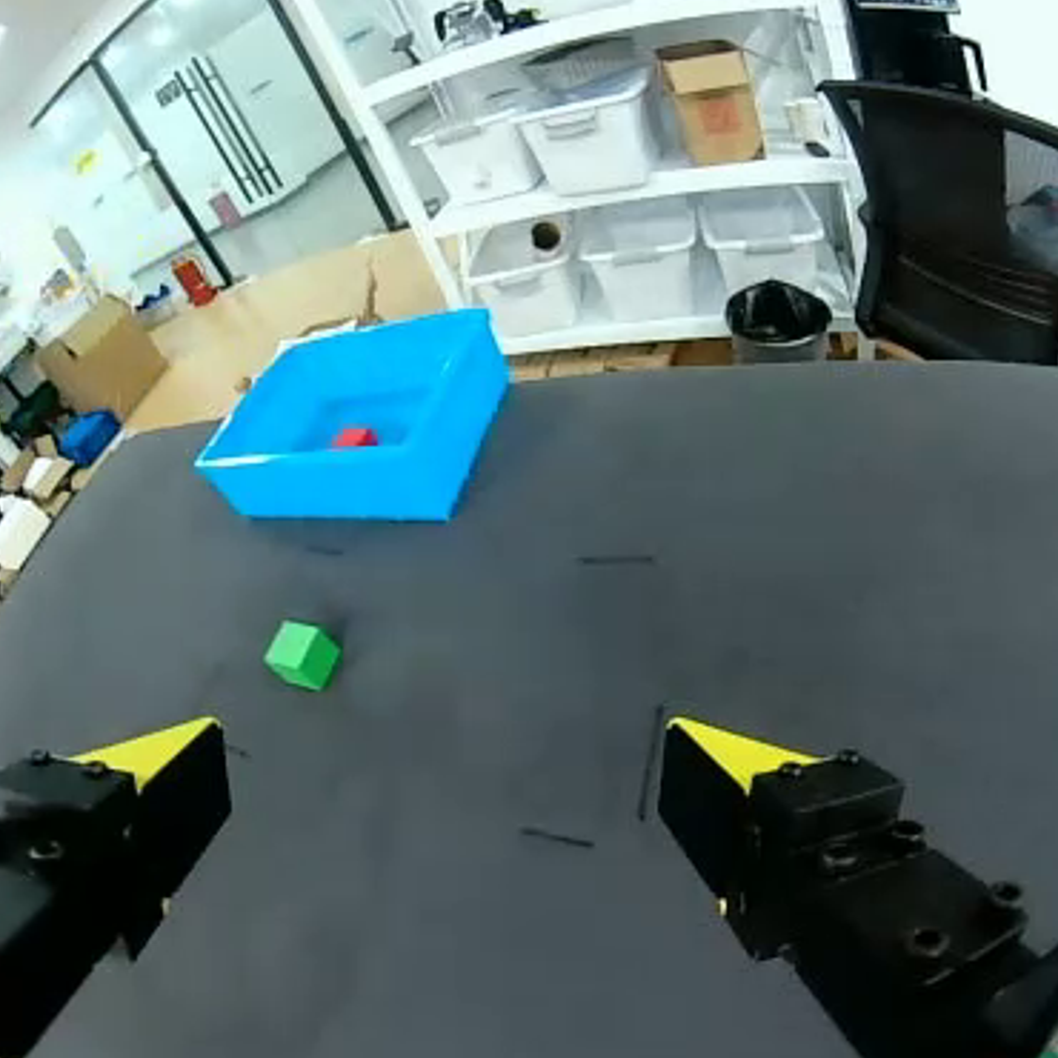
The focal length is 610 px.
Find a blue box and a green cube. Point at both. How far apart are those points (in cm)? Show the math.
Blue box: pixel (416, 473), depth ≈ 38.4 cm
Green cube: pixel (301, 653), depth ≈ 34.7 cm
Offset across the image ≈ 12.8 cm
Depth offset = 38.4 - 34.7 = 3.7 cm
Straight-line distance = sqrt(offset across the image^2 + depth offset^2) = sqrt(12.8^2 + 3.7^2) = 13.3 cm
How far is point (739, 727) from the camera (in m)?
0.25
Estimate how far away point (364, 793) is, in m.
0.30
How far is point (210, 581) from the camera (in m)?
0.48
